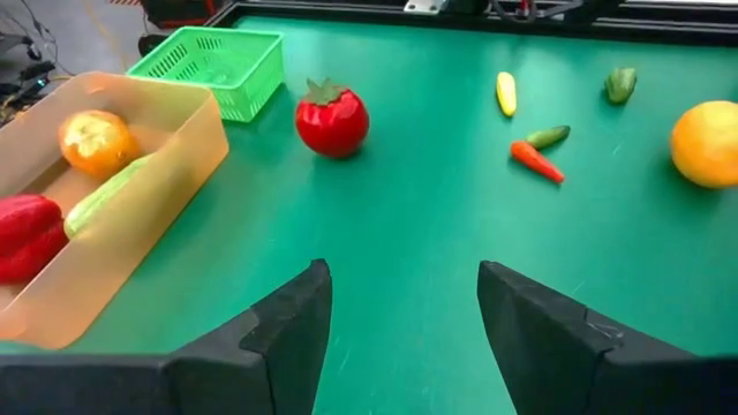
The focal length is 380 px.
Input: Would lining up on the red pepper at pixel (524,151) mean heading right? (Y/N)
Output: Y
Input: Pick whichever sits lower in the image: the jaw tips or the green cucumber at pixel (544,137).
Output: The jaw tips
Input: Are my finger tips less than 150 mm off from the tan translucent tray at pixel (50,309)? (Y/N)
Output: N
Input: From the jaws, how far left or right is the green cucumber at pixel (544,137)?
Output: 150 mm to the right
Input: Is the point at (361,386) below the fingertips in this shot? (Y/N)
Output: Y
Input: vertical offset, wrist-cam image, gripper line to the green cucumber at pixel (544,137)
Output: 1 mm up
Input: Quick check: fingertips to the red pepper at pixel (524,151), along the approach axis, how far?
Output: About 241 mm
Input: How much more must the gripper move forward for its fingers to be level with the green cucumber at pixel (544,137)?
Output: About 255 mm
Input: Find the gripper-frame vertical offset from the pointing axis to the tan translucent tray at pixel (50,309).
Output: 95 mm down
